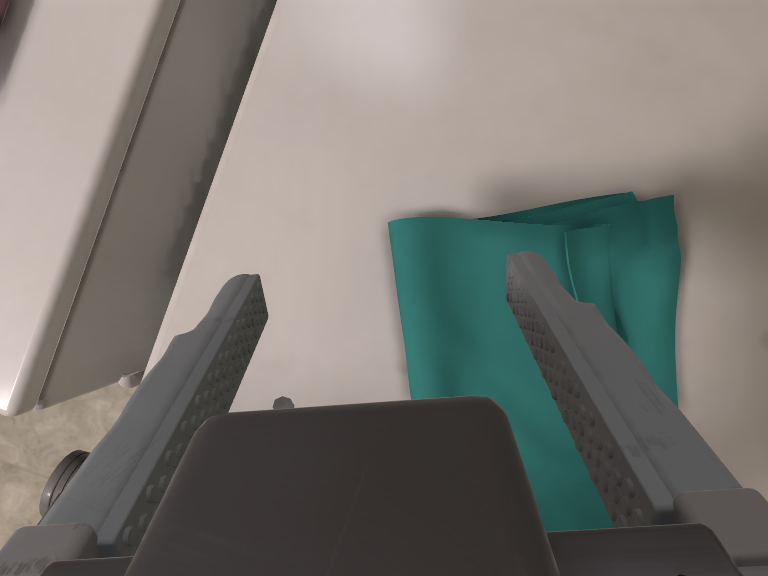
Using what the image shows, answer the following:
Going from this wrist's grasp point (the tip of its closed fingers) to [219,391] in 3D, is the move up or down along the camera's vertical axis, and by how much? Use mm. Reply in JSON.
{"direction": "down", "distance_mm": 26}

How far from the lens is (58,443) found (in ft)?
3.733

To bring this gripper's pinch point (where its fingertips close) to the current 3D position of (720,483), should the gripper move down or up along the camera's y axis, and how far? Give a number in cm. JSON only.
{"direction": "down", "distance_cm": 3.0}

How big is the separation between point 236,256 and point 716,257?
10.86 inches

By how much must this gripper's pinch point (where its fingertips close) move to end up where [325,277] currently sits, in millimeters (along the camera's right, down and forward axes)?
(-34, -5, 119)

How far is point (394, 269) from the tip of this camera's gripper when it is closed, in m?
0.111

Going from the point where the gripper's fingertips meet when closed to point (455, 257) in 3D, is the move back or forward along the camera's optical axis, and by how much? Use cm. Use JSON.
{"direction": "forward", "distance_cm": 11.2}

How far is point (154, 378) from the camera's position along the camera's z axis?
0.114 meters

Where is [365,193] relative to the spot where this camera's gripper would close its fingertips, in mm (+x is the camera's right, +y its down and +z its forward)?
(-11, -54, 119)

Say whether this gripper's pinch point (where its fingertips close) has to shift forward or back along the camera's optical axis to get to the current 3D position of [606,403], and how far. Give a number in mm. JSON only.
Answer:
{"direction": "back", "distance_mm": 74}

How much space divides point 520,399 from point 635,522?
0.690 feet

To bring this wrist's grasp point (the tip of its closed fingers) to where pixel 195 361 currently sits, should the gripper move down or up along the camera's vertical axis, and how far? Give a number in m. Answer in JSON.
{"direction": "down", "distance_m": 0.018}

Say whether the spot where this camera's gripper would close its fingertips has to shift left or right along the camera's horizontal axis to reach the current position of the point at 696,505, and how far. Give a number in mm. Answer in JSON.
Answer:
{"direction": "right", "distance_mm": 44}

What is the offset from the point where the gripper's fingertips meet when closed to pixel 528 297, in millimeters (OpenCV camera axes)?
(40, 3, -30)

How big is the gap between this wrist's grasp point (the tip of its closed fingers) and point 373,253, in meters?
0.121

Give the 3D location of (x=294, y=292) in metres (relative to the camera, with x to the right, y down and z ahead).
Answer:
(-0.051, 0.003, 0.288)

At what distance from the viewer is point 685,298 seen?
289 mm

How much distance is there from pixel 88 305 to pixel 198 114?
0.160m

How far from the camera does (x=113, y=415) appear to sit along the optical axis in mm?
1138

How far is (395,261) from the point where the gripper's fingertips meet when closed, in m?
0.108
